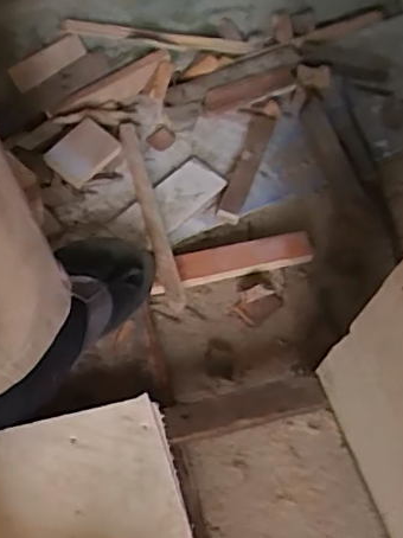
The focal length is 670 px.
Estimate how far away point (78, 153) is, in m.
0.793
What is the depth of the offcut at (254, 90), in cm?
90.9
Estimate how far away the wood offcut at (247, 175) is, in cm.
82.8
